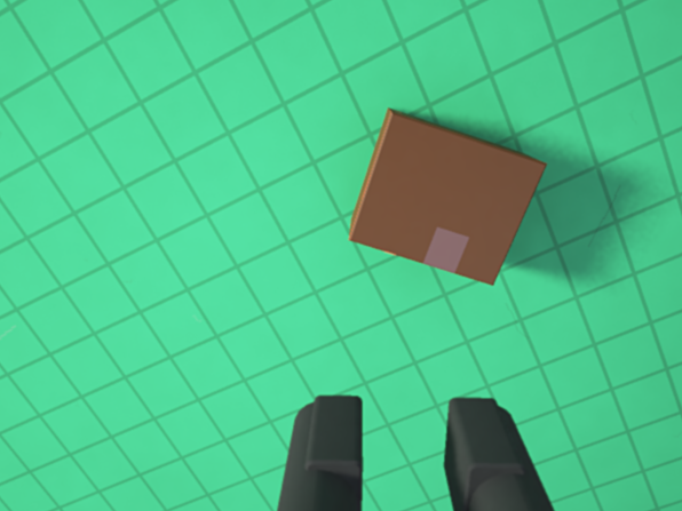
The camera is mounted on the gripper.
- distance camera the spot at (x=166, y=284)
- 26.7cm
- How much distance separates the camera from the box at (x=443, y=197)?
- 20.8cm
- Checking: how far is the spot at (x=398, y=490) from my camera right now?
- 30.1cm
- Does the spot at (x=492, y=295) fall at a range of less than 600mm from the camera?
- yes
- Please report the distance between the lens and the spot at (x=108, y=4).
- 22.7cm
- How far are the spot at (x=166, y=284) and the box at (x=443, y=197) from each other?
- 14.8cm
